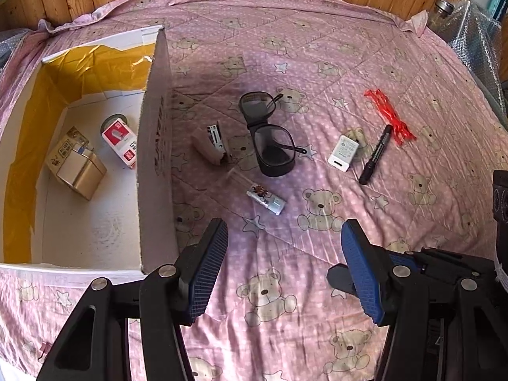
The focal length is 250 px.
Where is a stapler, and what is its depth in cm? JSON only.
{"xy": [213, 147], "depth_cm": 30.2}
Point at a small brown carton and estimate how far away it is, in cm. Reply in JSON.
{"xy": [78, 167], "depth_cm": 22.1}
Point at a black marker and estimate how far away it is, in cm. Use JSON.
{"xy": [375, 155], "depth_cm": 35.3}
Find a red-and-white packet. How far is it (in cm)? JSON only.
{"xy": [119, 141], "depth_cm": 27.7}
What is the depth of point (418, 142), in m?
0.403
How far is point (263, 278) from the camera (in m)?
0.247
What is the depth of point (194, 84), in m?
0.381
